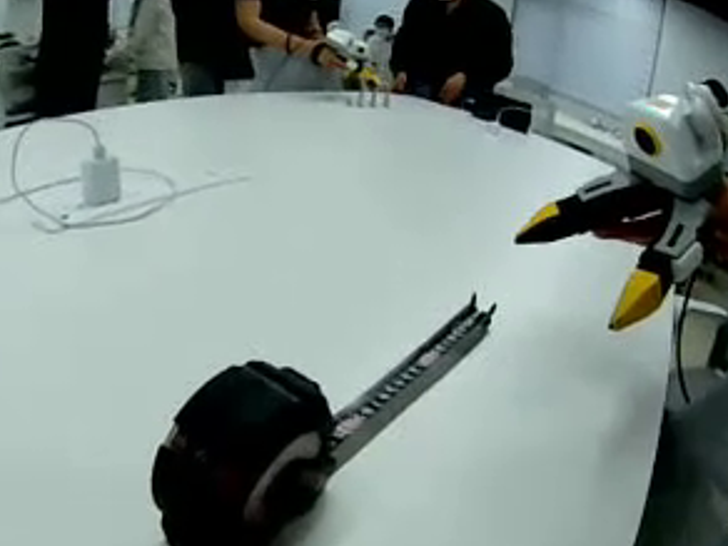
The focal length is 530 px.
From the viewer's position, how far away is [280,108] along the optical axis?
51.72 inches

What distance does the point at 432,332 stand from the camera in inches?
17.35

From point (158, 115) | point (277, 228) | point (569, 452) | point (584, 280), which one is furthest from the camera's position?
point (158, 115)

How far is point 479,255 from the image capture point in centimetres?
62.9

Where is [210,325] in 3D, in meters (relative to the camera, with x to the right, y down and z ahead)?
(-0.116, 0.039, 0.388)

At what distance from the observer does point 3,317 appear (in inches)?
13.64

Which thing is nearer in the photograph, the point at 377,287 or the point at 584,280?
the point at 377,287

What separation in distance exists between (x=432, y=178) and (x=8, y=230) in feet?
2.206

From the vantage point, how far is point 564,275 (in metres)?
0.646

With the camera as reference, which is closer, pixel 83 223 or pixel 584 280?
pixel 83 223

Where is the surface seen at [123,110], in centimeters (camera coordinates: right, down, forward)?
(-53.0, -40.2, 110.3)

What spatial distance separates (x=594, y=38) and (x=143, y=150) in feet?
18.189

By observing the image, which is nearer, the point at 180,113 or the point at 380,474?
the point at 380,474

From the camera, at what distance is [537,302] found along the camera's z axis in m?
0.546

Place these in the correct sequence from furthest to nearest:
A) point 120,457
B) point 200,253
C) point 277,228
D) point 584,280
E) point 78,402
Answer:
point 584,280, point 277,228, point 200,253, point 78,402, point 120,457

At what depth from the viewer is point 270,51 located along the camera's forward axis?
5.221 feet

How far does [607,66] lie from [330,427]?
19.210ft

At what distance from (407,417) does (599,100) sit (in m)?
5.701

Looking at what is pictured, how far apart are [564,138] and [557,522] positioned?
3174 millimetres

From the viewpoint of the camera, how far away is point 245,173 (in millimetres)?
749

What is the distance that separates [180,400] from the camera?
0.308 metres

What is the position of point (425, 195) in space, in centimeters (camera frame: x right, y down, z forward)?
(9.6, -12.0, 80.7)

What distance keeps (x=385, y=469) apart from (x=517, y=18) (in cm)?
606.9
